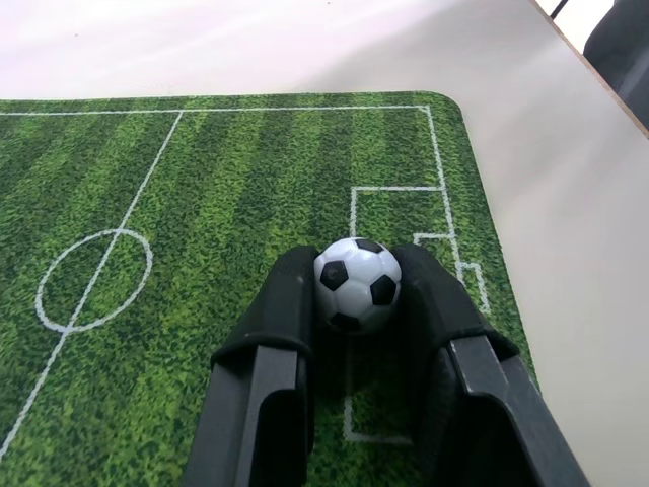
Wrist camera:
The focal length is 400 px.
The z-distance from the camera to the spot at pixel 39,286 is 11.8 centimeters.
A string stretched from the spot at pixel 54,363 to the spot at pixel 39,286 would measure 2.9 centimeters.
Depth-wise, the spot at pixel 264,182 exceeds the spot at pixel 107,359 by 4.1 centimeters.
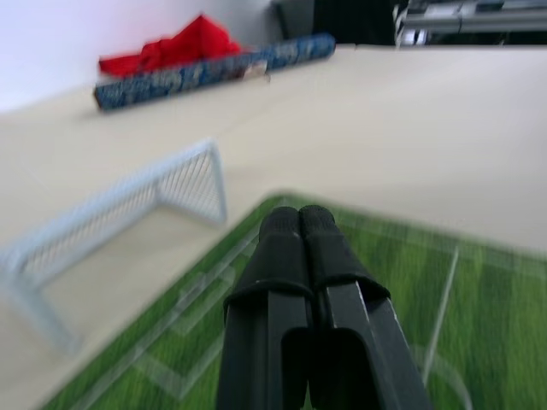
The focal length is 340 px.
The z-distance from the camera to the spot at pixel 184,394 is 13.4 centimeters.
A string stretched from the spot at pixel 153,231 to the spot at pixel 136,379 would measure 11.2 centimeters.
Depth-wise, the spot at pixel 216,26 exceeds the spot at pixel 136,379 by 52.0 centimeters.
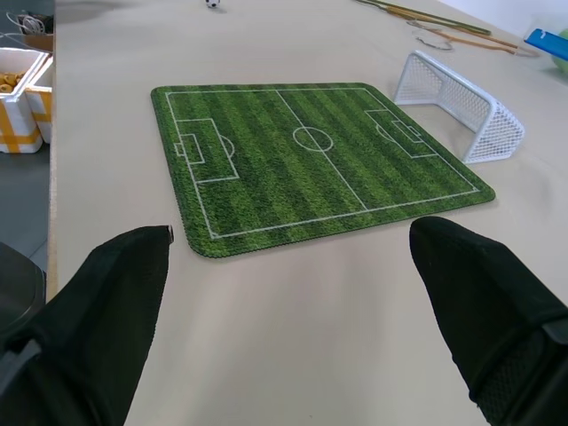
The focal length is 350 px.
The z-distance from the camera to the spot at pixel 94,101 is 28.5 centimeters.
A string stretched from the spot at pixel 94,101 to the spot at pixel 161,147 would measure 8.6 centimeters.
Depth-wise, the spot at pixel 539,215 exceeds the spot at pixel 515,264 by 19.3 centimeters.
